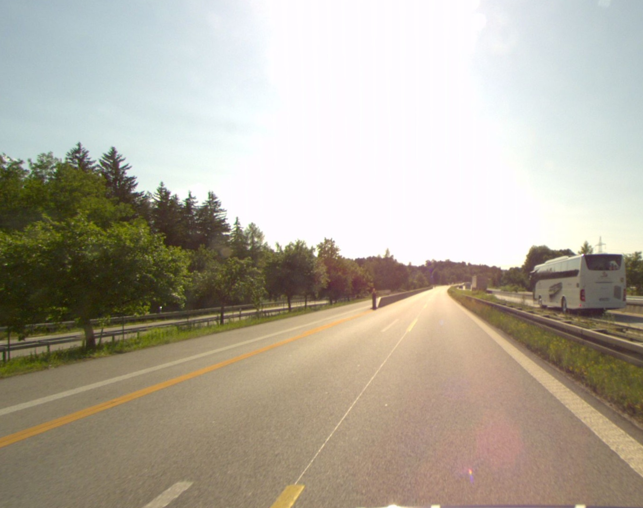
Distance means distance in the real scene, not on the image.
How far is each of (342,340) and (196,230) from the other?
73.3m

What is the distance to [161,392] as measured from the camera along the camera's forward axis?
8.06 metres

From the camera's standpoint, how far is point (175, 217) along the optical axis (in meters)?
74.3

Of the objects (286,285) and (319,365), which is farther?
(286,285)

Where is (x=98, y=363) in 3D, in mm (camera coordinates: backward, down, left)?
(-12041, 2741, 5131)

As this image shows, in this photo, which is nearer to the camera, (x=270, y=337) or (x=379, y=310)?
(x=270, y=337)

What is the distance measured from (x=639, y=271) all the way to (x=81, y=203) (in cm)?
4678

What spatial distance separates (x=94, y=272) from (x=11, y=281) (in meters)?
1.90

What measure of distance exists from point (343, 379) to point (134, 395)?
3388mm

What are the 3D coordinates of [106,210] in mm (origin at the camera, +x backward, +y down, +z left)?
(-46375, -3682, 18453)

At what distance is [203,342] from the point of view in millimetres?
15433

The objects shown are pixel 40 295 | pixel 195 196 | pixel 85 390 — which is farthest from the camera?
pixel 195 196

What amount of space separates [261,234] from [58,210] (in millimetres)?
32761

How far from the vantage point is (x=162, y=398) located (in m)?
7.54

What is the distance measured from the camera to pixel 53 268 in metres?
14.8

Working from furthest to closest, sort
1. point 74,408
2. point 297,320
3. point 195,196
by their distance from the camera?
point 195,196
point 297,320
point 74,408

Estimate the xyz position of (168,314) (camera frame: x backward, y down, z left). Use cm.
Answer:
(-4607, 606, 1374)

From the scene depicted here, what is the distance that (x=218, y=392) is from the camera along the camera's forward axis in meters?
7.63

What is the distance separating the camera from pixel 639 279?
17.7 metres

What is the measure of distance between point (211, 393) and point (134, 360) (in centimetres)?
531

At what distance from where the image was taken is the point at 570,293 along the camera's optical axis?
22094mm

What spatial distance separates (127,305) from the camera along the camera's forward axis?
18042mm

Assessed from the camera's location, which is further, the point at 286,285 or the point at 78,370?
the point at 286,285
